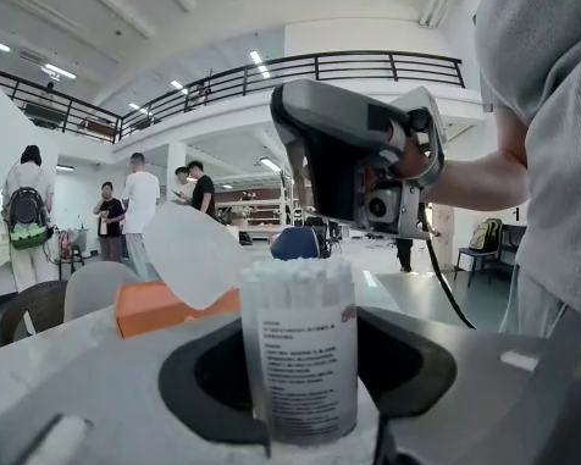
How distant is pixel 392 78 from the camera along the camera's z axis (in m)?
2.072

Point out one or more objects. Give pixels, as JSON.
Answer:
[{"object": "container", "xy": [299, 338]}]

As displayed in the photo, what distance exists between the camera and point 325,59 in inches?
89.87

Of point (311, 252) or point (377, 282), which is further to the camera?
point (311, 252)

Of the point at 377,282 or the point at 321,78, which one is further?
the point at 321,78

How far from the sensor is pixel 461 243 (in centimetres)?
226.1

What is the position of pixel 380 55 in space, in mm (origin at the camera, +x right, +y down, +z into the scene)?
(1463, -2949, 2051)

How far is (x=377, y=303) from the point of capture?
0.397 m

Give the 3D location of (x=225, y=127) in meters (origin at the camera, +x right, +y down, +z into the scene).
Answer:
(-1.064, -1.650, 2.586)

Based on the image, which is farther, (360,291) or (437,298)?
(437,298)

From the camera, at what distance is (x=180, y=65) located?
4035mm

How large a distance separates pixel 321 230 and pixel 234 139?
2.738 meters

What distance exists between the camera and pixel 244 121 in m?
2.501

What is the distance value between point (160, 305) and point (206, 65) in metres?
7.203

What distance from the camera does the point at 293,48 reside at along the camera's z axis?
243.8cm

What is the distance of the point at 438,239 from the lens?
283.4cm

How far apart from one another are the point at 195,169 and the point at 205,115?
1.002m

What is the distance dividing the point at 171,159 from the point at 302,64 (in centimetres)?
286.8
